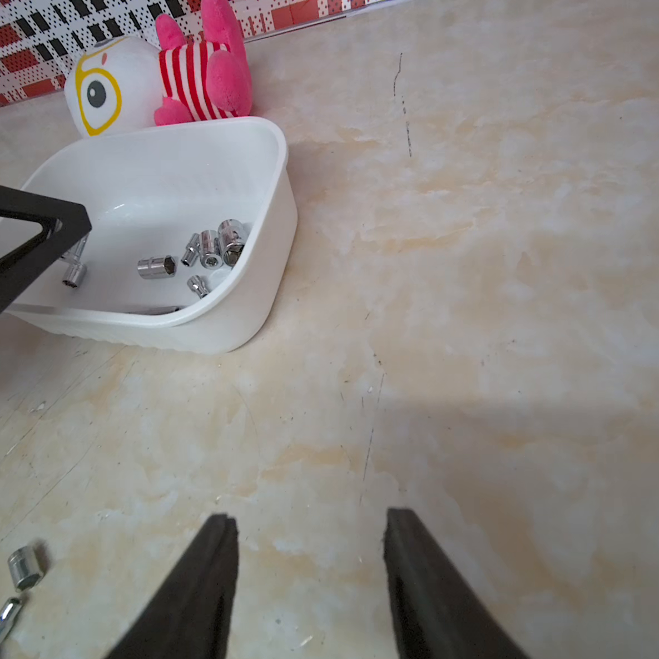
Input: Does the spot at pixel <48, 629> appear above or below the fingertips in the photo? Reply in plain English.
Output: The spot at pixel <48, 629> appears below the fingertips in the photo.
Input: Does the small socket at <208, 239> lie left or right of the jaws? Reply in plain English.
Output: Relative to the gripper, the small socket at <208, 239> is on the left.
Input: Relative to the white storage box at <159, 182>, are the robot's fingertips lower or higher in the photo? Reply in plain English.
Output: In the photo, the robot's fingertips appear lower than the white storage box at <159, 182>.
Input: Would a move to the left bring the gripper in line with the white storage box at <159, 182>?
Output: yes
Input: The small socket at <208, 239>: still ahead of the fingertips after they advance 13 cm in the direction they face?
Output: yes
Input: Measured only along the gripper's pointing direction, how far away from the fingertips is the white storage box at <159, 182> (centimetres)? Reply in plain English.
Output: Looking down the gripper's axis, the fingertips are behind the white storage box at <159, 182> by 29.6 cm.
